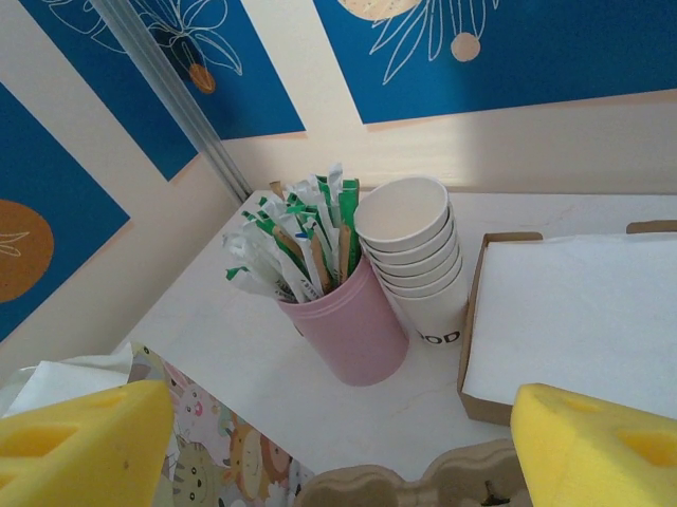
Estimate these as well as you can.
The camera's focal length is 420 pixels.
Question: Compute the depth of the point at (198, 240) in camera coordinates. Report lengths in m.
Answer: 0.922 m.

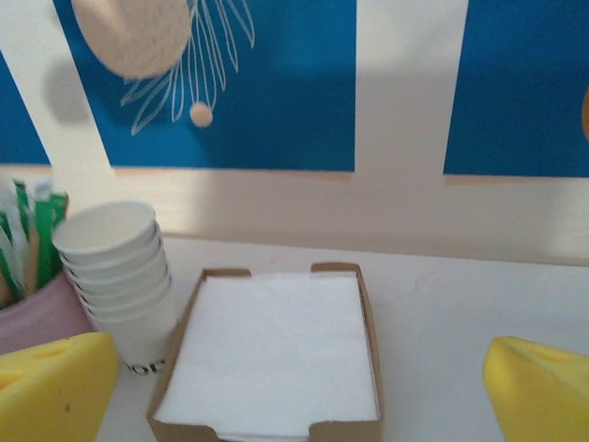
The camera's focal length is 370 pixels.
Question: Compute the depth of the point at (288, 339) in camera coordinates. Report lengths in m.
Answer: 0.397 m.

